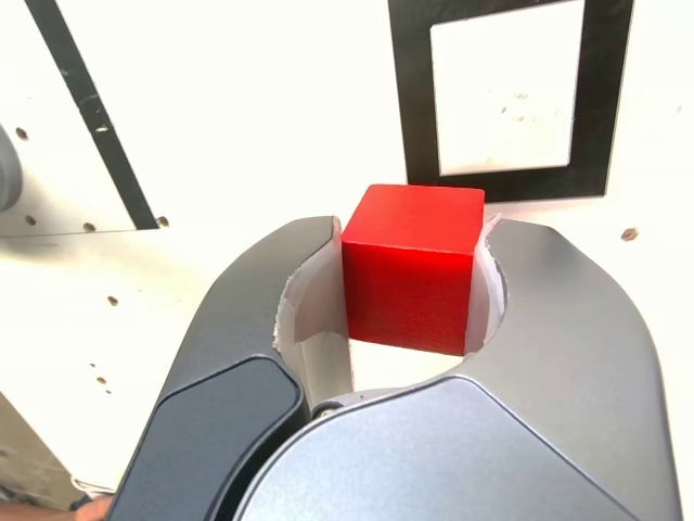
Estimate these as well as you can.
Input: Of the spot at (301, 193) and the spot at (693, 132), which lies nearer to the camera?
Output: The spot at (693, 132) is the nearer one.
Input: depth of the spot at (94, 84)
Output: It's about 24.0 cm away.
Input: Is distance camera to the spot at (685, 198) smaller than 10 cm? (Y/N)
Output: N
